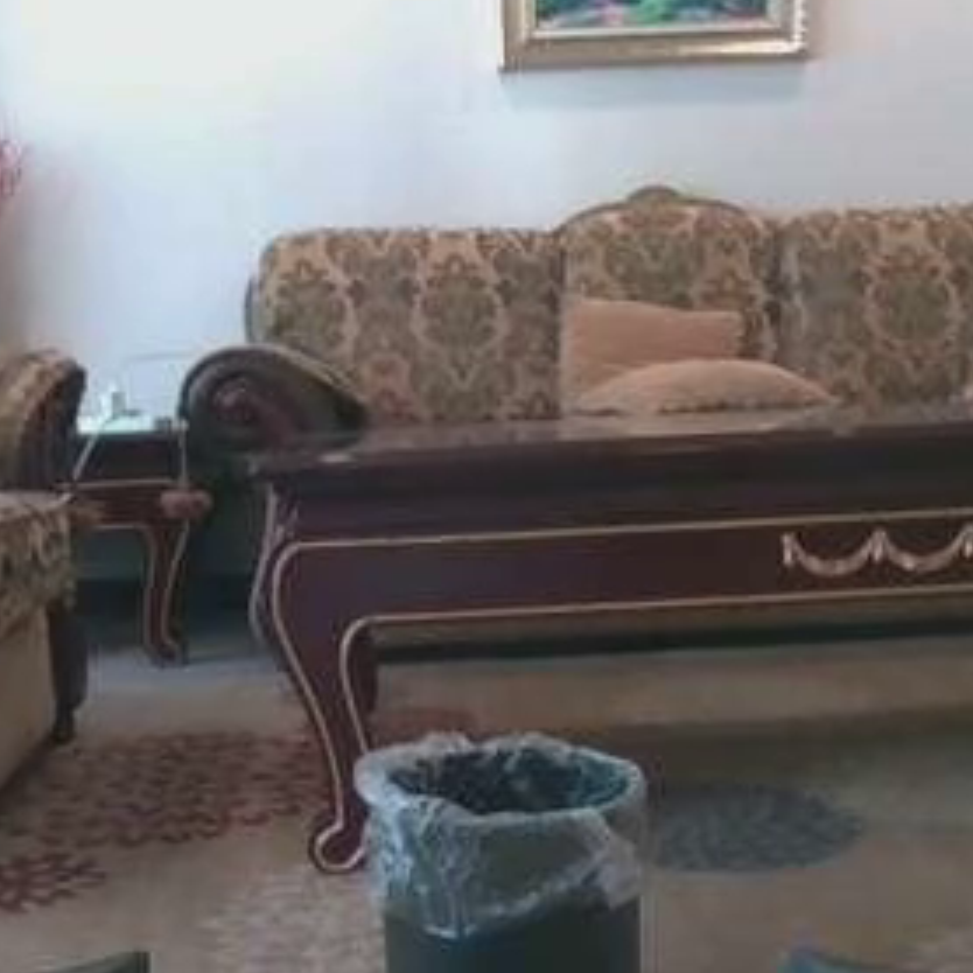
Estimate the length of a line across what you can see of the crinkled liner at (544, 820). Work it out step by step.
True size ≈ 22.5 cm
Edges: (368, 849), (645, 804)
Size in pixels = sqrt((645 - 368)^2 + (849 - 804)^2) = 281 px
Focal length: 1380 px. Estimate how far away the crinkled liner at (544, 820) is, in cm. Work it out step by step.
Depth = focal length * true size / size in pixels = 1380 * 22.5 / 281 = 110.5 cm
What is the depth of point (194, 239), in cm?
365.9
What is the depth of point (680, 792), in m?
1.984
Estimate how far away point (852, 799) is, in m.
1.908
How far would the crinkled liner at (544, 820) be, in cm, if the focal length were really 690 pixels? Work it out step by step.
Depth = focal length * true size / size in pixels = 690 * 22.5 / 281 = 55.2 cm
